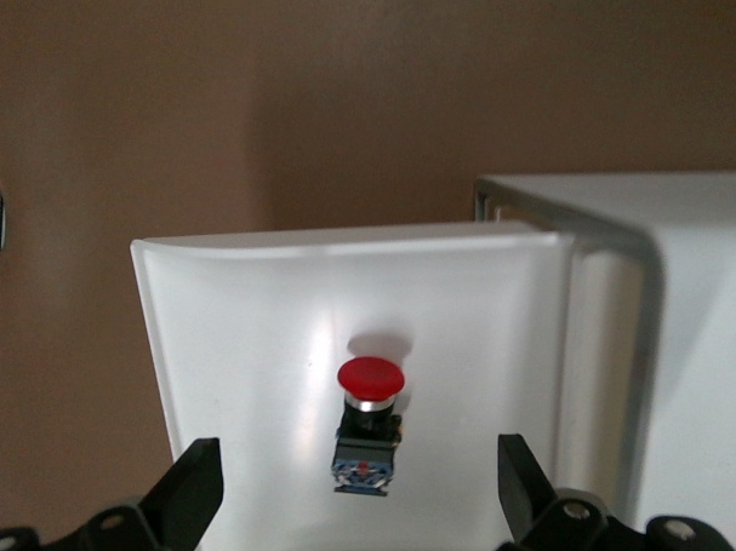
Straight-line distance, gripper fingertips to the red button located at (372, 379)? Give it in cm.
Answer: 10.6 cm
